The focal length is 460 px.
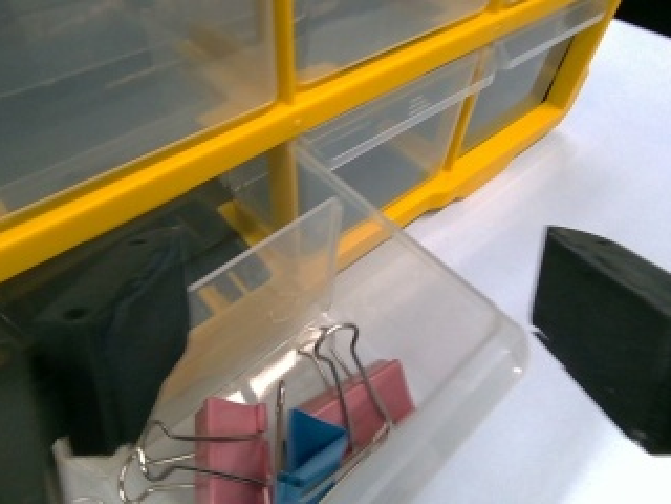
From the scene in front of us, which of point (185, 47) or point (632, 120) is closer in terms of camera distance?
point (185, 47)

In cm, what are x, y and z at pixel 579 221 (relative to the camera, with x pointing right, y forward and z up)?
(15.9, 29.7, 2.0)

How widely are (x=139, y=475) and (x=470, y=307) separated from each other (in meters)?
0.149

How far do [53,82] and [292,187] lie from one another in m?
0.093

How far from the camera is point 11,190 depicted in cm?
11.4

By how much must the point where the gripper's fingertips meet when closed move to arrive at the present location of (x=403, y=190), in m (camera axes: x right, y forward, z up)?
(0.030, 0.152, 0.038)

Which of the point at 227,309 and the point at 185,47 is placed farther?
the point at 227,309

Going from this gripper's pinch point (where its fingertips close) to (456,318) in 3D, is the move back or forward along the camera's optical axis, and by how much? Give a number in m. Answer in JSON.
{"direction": "forward", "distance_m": 0.028}

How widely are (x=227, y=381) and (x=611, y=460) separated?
176mm

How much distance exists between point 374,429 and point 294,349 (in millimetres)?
65

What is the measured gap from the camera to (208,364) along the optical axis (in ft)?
0.594

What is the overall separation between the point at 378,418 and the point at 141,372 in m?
0.124

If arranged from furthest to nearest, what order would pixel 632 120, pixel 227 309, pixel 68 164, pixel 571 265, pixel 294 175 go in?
pixel 632 120, pixel 294 175, pixel 227 309, pixel 68 164, pixel 571 265

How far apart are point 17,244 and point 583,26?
311 mm

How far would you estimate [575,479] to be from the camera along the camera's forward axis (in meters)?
0.196

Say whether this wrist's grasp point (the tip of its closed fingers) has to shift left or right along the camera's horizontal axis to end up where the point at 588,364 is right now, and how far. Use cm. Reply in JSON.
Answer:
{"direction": "right", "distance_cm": 3.8}

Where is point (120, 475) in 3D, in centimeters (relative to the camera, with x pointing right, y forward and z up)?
(-8.6, 18.0, -8.9)

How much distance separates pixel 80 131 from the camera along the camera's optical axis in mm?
118

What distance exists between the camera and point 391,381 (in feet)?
0.609

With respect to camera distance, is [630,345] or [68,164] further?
[68,164]

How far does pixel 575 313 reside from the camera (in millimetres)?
86

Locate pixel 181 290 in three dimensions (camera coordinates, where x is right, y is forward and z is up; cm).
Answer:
(-3.1, 9.0, -0.8)

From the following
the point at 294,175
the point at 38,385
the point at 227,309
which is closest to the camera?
the point at 38,385

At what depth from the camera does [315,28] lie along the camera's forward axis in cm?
15.0

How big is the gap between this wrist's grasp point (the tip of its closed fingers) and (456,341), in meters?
0.049

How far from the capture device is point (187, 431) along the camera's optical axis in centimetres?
19.5

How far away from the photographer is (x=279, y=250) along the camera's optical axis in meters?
0.153
